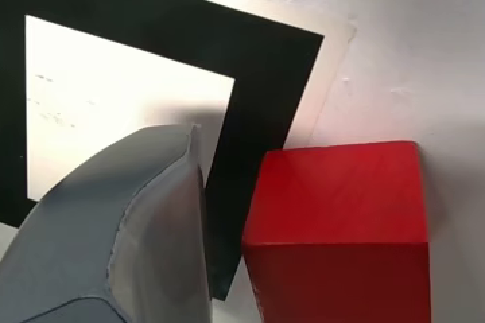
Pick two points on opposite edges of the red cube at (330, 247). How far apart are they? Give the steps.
Real span: about 3.9 cm
Opposite edges: (244, 252), (428, 243)
Span in pixels = sqrt((428 - 244)^2 + (252 - 243)^2) = 184 px
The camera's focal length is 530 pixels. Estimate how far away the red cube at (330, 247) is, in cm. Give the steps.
Depth = focal length * real span / span in pixels = 530 * 3.9 / 184 = 11.2 cm
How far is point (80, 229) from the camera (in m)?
0.09
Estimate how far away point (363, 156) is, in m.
0.14
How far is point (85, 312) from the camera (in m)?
0.07
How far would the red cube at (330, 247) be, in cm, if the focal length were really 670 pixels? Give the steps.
Depth = focal length * real span / span in pixels = 670 * 3.9 / 184 = 14.2 cm
